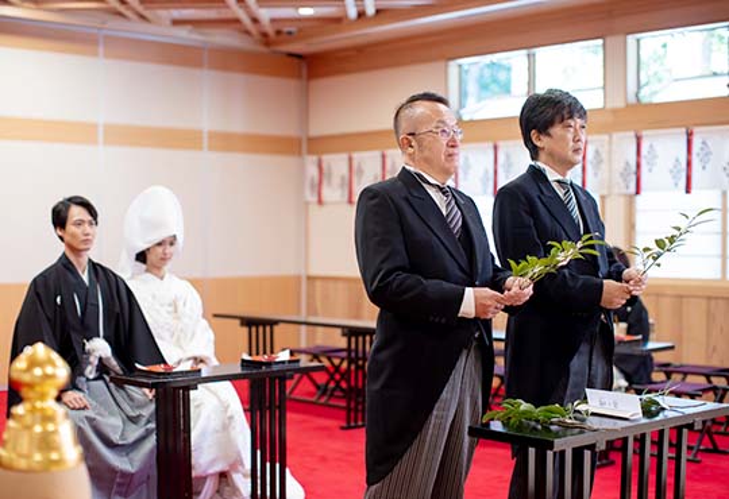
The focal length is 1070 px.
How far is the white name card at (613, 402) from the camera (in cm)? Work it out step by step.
Edges: (586, 399), (641, 408)
Actual span ≈ 15.5 cm
Apparent span = sqrt((641 - 586)^2 + (408 - 399)^2) = 56 px
Depth = focal length * actual span / apparent span = 1070 * 15.5 / 56 = 296.2 cm
